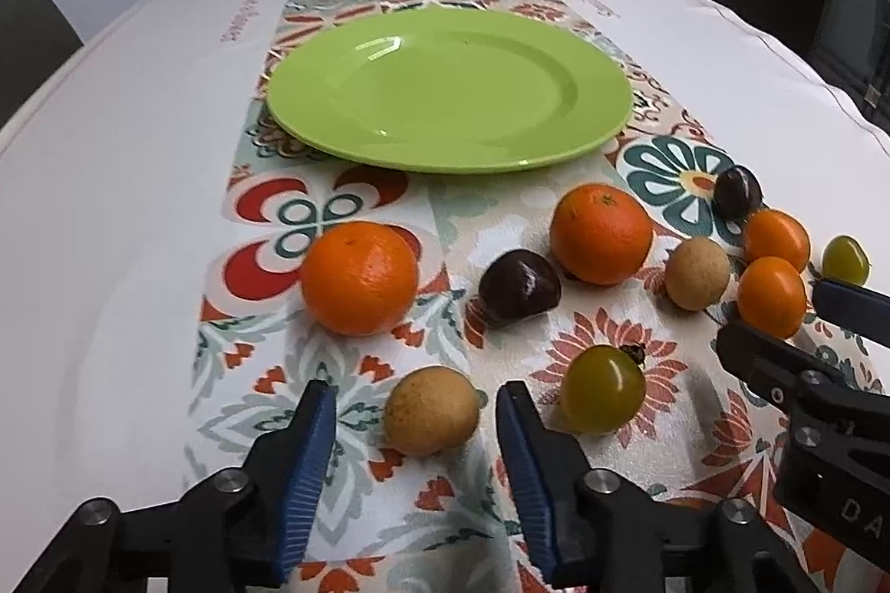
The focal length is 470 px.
**Question:** If the image's left-right axis were reversed, which side of the green tomato @ (605, 383) would the tan round fruit @ (430, 414) be on: left or right?
**Answer:** Right.

**Question:** To crop away whatever lies beyond the tan round fruit @ (430, 414), on the side opposite the green tomato @ (605, 383), which edge of the image would you trim, right or left?
**Answer:** Left.

